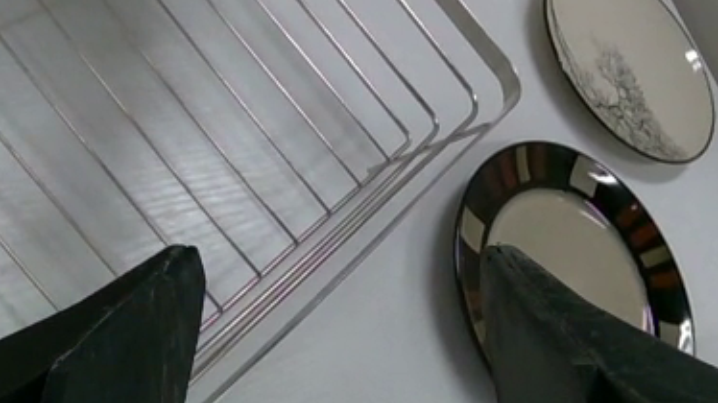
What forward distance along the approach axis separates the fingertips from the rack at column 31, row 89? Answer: That'd be 19.1 cm.
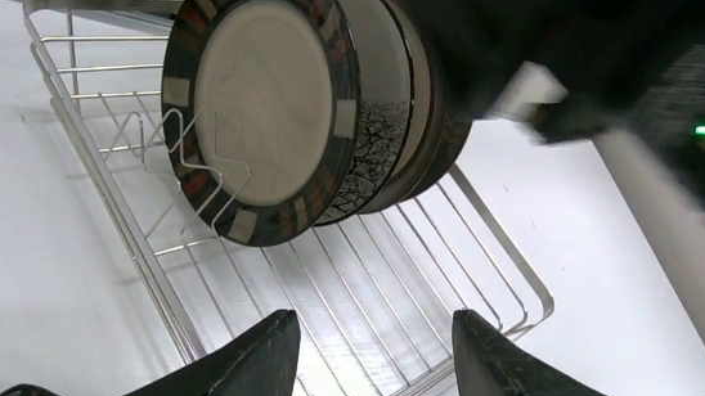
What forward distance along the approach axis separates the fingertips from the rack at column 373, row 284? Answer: That'd be 22.4 cm.
